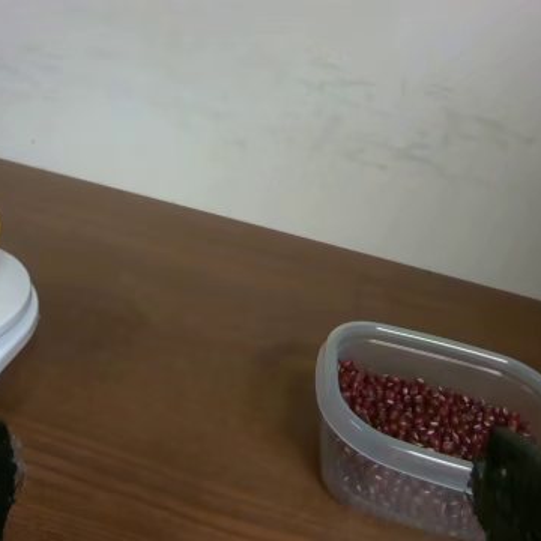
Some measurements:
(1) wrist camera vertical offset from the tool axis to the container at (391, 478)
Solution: 140 millimetres down
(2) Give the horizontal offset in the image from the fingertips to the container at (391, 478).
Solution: 75 millimetres to the right
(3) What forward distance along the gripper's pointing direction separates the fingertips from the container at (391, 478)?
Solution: About 120 millimetres
